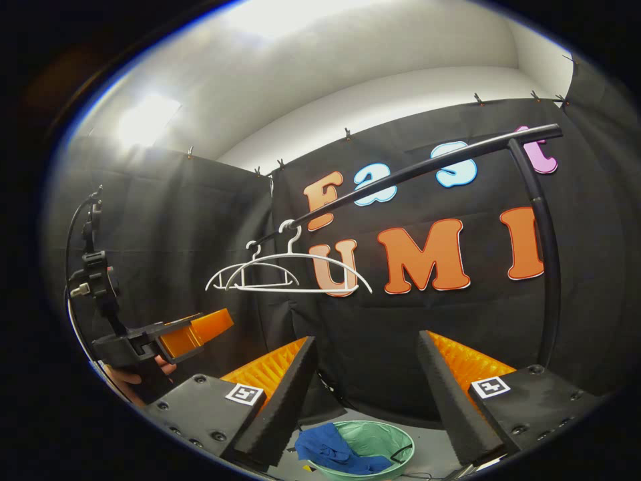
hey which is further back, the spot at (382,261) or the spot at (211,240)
the spot at (211,240)
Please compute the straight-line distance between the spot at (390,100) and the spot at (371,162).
114.5 centimetres
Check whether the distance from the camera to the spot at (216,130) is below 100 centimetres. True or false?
false
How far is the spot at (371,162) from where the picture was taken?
104.3 centimetres
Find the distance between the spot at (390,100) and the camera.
148.9 centimetres
